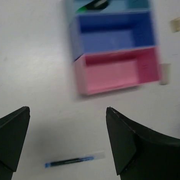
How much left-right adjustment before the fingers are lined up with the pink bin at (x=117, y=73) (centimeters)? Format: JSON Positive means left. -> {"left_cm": -11.4}
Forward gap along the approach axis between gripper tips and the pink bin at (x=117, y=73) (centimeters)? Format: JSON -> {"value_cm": 18.8}
